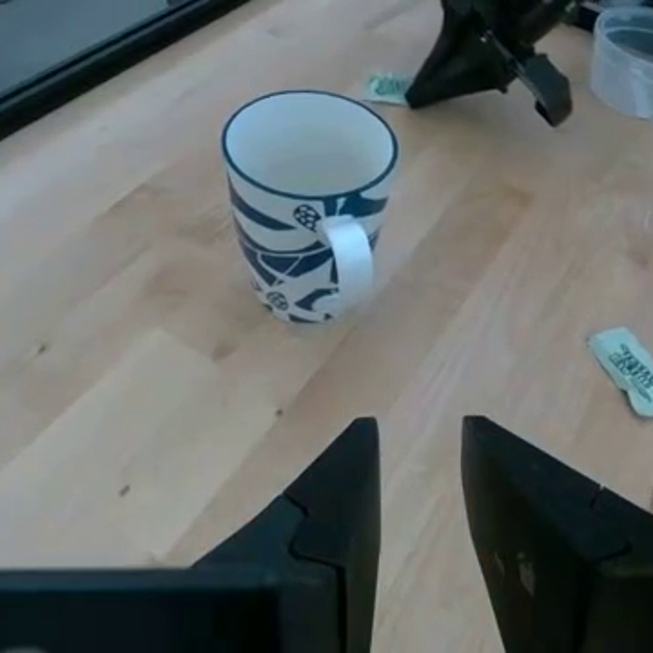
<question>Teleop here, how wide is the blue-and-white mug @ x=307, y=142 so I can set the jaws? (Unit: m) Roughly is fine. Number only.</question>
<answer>0.08</answer>
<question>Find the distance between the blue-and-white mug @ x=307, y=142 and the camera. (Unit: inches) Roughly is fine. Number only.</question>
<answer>13</answer>
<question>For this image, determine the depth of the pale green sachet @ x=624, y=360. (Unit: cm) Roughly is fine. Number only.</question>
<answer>36</answer>
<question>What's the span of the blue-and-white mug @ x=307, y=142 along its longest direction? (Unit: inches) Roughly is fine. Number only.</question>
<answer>5</answer>
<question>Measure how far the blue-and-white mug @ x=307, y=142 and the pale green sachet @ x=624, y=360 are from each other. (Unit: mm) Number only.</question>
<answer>230</answer>
